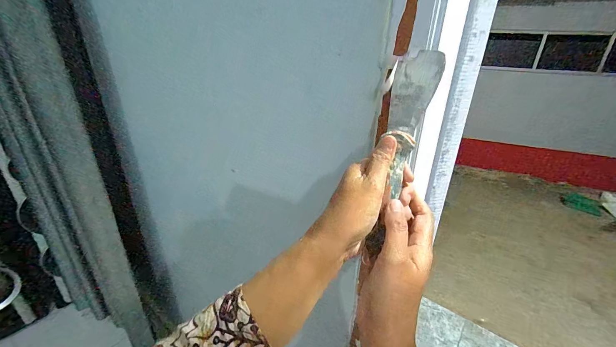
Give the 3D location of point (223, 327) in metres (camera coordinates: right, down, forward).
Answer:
(-0.070, 0.127, 0.231)

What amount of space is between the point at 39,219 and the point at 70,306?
48.2 cm

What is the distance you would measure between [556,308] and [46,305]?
2551 mm

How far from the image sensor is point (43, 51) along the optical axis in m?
0.671

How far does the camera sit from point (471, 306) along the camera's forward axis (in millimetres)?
1641

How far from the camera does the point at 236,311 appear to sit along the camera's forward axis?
236 millimetres

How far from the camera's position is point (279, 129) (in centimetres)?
113.6

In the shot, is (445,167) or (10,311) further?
(10,311)

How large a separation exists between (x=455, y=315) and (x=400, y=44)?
1506 mm

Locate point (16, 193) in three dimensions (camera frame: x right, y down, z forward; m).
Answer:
(-1.136, 0.079, 1.089)

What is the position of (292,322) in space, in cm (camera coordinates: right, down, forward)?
(-1.3, 13.1, 24.6)

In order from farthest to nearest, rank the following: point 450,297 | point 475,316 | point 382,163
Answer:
point 450,297, point 475,316, point 382,163

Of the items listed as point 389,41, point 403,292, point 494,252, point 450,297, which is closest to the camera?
point 403,292

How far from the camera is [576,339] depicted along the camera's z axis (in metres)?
1.363

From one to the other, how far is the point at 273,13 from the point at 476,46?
624 millimetres

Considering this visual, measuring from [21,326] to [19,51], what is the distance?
4.384 ft

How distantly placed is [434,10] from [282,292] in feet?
0.932

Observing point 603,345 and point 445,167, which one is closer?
point 445,167

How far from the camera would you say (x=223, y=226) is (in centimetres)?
119.6

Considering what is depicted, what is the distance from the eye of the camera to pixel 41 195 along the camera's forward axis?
104.7 cm

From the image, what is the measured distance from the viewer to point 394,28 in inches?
11.01

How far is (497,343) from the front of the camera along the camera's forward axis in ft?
4.205

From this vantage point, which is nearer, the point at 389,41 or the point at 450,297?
the point at 389,41
